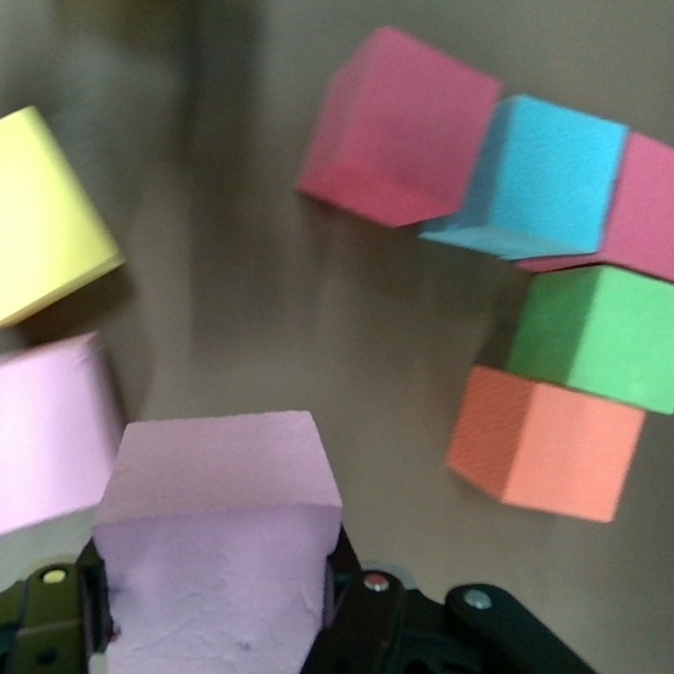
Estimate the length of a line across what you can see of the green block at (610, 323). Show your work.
Physical size: about 6.0 cm
Endpoints: (592, 393), (625, 271)
Size in pixels = sqrt((625 - 592)^2 + (393 - 271)^2) = 126 px
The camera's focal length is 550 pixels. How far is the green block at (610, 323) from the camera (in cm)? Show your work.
Depth = focal length * physical size / size in pixels = 550 * 6.0 / 126 = 26.2 cm
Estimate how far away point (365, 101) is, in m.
0.222
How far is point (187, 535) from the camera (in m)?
0.126
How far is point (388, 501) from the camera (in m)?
0.311
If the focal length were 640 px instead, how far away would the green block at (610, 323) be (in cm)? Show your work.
Depth = focal length * physical size / size in pixels = 640 * 6.0 / 126 = 30.5 cm
